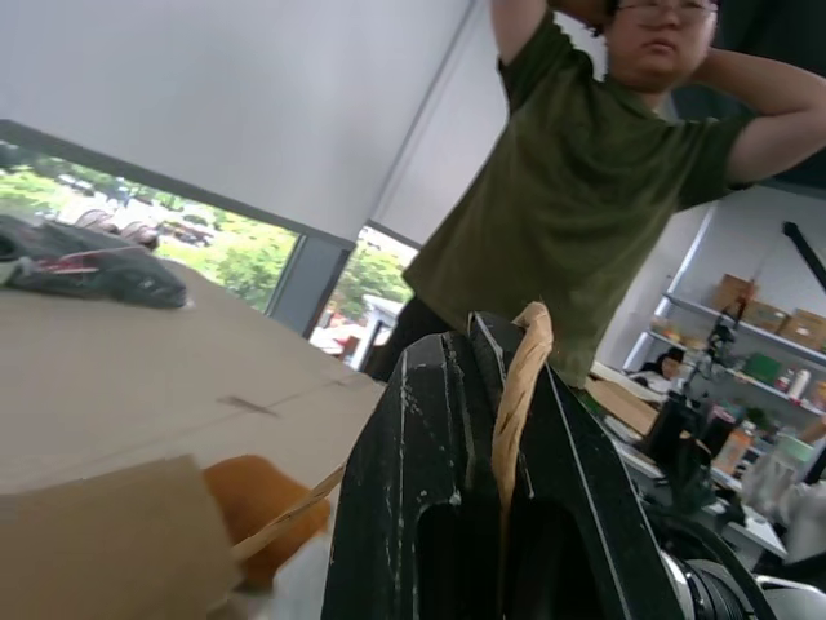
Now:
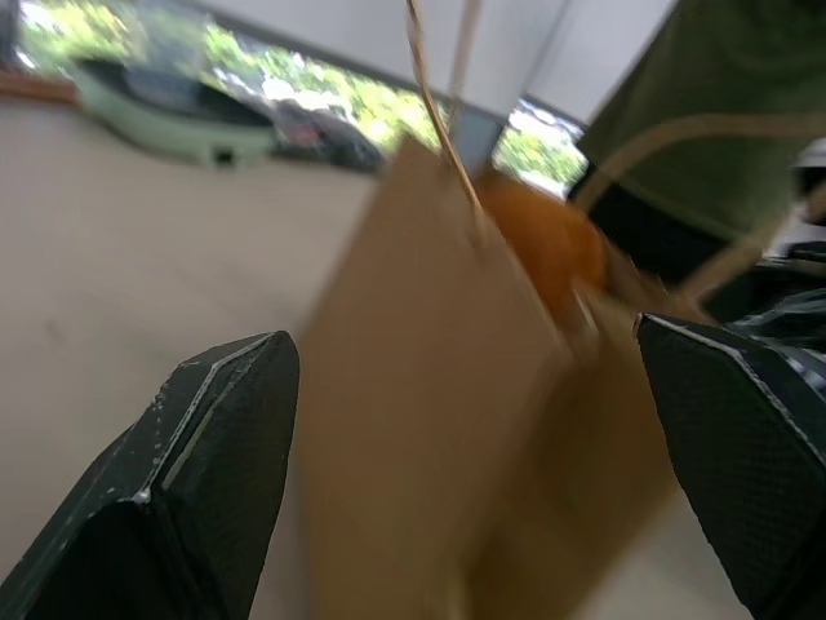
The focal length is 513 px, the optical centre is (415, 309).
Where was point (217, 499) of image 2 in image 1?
on the gripper
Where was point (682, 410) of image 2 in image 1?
on the gripper
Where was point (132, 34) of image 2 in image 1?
out of view
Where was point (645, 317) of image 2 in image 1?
on the gripper
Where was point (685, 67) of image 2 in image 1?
[500, 213]
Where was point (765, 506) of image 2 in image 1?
on the gripper
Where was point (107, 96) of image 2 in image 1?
out of view
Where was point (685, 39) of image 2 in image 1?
[498, 188]
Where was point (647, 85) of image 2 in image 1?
[468, 226]
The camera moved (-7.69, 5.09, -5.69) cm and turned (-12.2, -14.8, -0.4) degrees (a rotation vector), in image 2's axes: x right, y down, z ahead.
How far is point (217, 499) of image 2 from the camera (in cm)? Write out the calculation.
Same point in image 1: it moves with the camera, so can't triangulate
Depth ≈ 6.2 cm
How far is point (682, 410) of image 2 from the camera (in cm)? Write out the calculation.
Same point in image 1: it moves with the camera, so can't triangulate
Depth ≈ 8.6 cm
